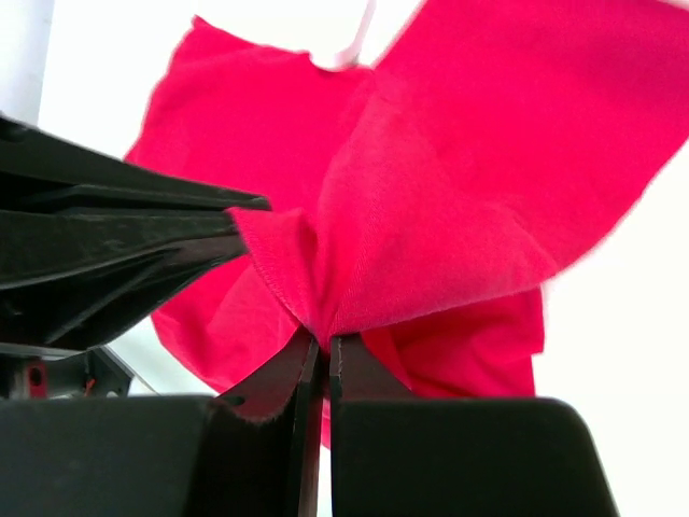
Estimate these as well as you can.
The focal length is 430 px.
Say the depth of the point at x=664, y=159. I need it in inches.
About 8.8 inches.
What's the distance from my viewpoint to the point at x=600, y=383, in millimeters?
About 243 millimeters.
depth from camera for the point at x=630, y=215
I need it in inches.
About 9.2 inches.
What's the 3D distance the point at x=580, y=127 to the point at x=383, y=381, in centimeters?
About 22.4 centimeters.
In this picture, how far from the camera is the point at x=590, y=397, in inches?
About 9.7 inches.
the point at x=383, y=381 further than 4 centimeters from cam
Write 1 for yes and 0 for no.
1
